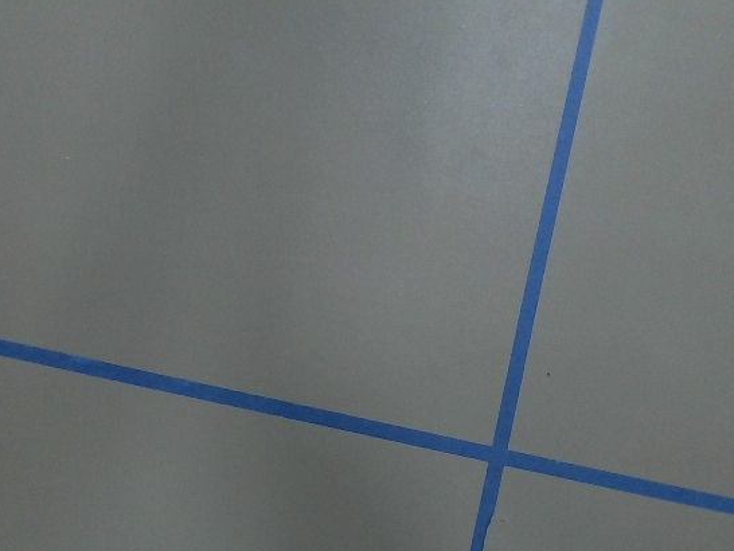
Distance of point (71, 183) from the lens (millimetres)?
392 mm
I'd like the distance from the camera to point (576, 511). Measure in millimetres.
387 mm
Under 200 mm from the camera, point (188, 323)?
no
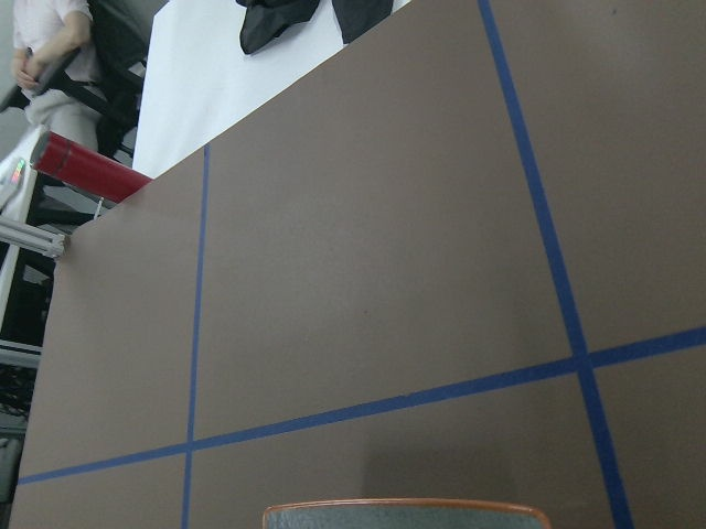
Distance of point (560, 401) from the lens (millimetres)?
332 mm
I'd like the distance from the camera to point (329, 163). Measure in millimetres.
539 mm
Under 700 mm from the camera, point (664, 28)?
yes
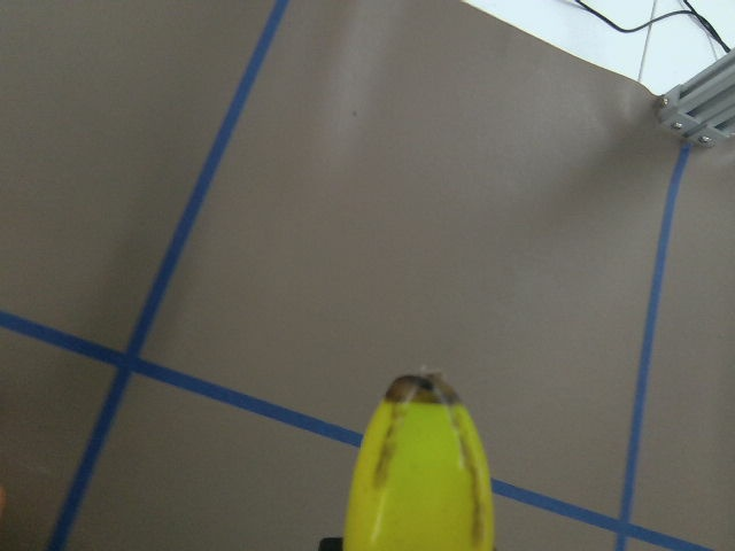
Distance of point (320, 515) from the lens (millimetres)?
384 mm
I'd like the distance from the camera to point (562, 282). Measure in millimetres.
464 mm
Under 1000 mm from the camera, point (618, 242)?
yes
